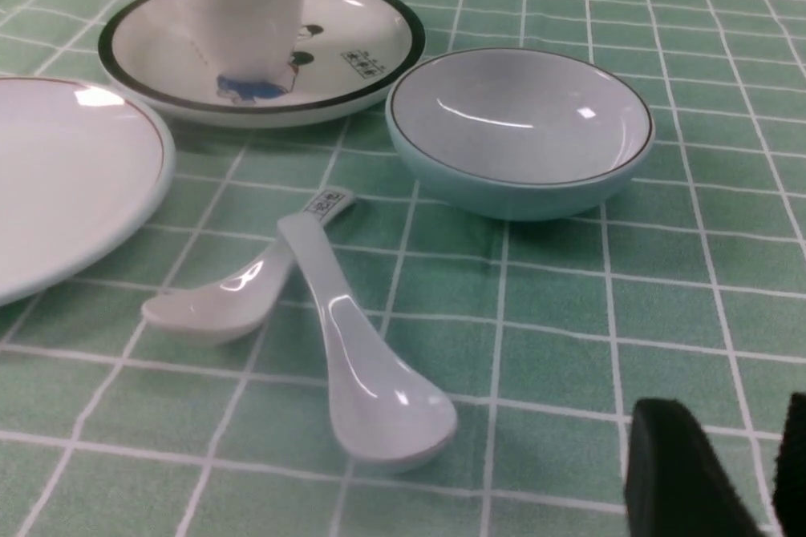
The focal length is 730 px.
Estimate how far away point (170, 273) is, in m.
0.32
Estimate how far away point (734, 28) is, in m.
0.54
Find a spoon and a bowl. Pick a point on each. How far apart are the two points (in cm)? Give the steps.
Spoon: at (390, 409), depth ~ 25.3 cm
Bowl: at (523, 127), depth ~ 42.2 cm
Difference across the image ~ 14.2 cm
Depth difference = 42.2 - 25.3 = 16.9 cm
Straight-line distance = sqrt(difference across the image**2 + depth difference**2) = sqrt(14.2**2 + 16.9**2) = 22.1 cm
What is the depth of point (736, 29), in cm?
54.2
